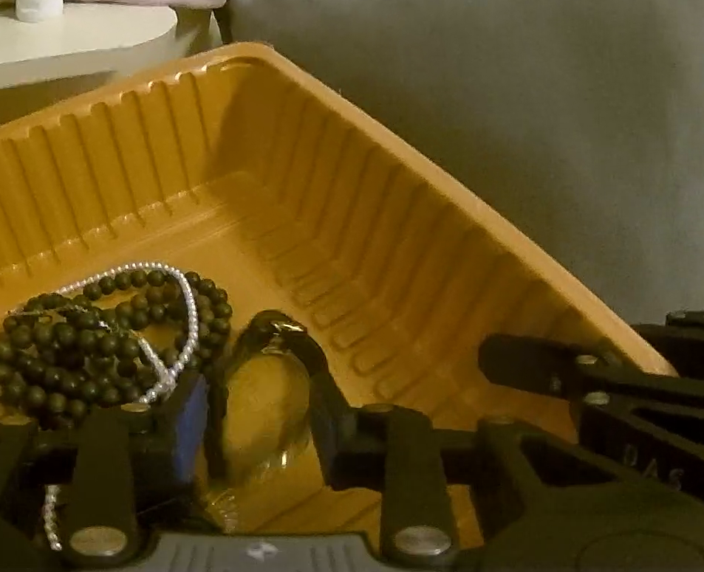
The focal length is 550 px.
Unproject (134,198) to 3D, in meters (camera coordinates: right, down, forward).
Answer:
(-0.111, -0.045, 0.265)

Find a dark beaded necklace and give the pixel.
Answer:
(98,344)

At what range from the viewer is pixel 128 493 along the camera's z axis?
7.0 cm

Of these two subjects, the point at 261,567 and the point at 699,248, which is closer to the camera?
the point at 261,567

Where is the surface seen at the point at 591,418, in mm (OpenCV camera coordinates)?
(64, 35, 134)

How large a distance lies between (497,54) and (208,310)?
191 millimetres

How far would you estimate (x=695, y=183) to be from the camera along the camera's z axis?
24.4 cm

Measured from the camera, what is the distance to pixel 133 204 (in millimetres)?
267

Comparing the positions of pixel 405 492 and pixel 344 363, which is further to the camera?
pixel 344 363

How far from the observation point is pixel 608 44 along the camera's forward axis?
23.9 centimetres

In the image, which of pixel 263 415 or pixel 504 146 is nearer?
pixel 263 415

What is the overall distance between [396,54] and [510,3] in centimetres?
7.0

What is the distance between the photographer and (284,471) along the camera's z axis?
0.20 metres

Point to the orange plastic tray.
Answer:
(349, 196)

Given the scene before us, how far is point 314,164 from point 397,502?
20.5 cm

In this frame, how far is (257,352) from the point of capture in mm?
221

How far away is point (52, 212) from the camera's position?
0.24 m

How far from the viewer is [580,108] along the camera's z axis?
25.1cm

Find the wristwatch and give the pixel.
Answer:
(268, 395)

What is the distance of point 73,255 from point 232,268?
0.265ft
